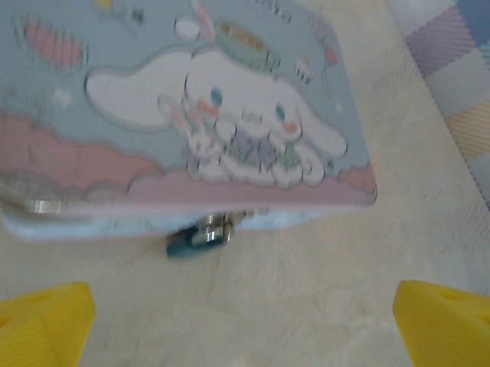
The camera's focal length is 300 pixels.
I want to know how far the padlock near (x=197, y=238) is from the camera.
(A) 45 millimetres
(B) 81 millimetres
(C) 145 millimetres
C
Is the pointing axis of your fingers within 10 millimetres of the padlock near (x=197, y=238)?
(A) No
(B) Yes
A
How far left/right must the TCP travel to sit in line with the light-blue cartoon box near (x=191, y=99)?
left: 19 millimetres
by how far is the light-blue cartoon box near (x=191, y=99) above or below the gripper axis in the wrist cam image
(A) up: 51 millimetres
(B) down: 51 millimetres
A
How far forward of the tool tip is the light-blue cartoon box near (x=191, y=99), along the tool axis?
(A) 48 millimetres
(B) 76 millimetres
A
